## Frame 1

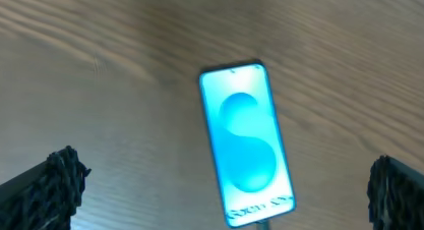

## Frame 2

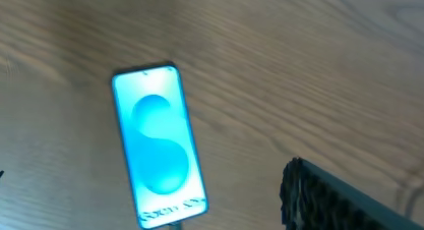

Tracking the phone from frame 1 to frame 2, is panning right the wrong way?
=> Yes.
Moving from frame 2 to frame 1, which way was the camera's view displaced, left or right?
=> Left.
